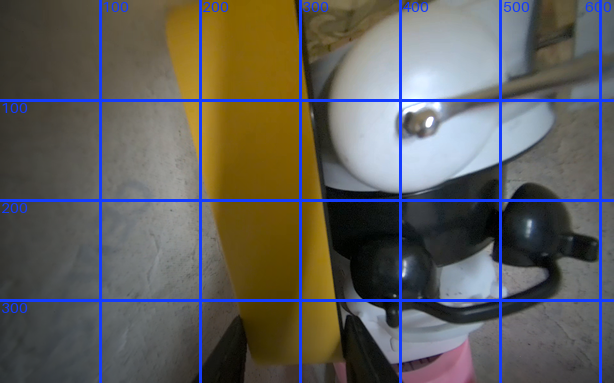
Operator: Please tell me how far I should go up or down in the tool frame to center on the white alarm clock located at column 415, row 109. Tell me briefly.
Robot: Approximately 3.2 in up.
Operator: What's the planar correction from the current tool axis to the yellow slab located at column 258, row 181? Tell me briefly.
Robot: Shift 0.5 in left and 2.4 in up.
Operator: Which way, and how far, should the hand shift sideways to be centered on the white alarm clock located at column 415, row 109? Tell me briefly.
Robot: Roughly 1.2 in right.
